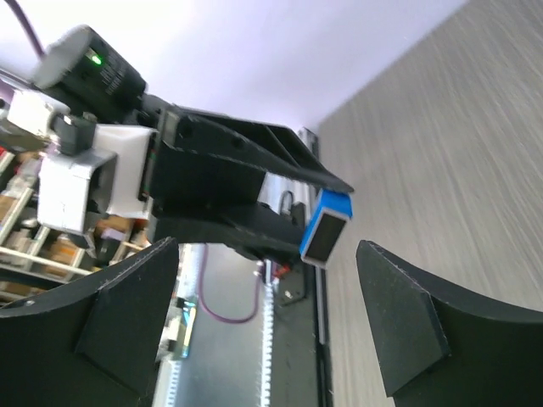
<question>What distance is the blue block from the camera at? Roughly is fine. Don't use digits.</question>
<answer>eight inches</answer>
